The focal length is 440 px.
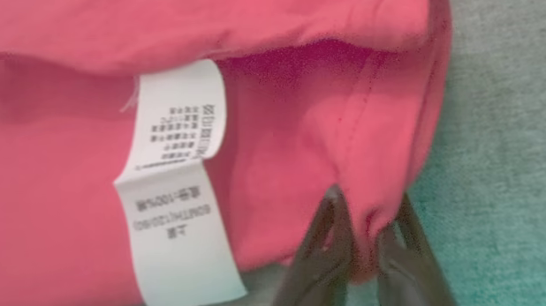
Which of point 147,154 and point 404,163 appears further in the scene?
point 147,154

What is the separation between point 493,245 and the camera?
0.291 ft

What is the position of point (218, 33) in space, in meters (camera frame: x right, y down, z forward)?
(-0.014, -0.032, 0.121)

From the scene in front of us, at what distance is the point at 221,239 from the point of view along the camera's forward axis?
0.10m

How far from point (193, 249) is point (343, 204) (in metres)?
0.04

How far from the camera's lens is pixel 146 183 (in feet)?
0.36

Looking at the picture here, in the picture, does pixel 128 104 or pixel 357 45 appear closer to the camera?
pixel 357 45

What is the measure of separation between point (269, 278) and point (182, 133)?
0.137ft

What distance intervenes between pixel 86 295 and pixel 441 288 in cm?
9.3

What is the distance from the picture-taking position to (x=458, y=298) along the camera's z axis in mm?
87

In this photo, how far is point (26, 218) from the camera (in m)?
0.14

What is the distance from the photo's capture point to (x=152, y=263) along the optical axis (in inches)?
4.20

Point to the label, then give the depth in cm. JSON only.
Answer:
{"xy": [178, 186], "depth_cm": 10.7}

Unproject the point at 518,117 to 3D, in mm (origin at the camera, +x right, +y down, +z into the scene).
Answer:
(60, -9, 98)

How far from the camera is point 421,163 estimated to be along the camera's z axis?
9.3cm

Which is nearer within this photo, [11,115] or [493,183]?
[493,183]

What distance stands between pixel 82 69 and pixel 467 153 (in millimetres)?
112

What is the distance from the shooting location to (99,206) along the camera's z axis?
0.431 ft
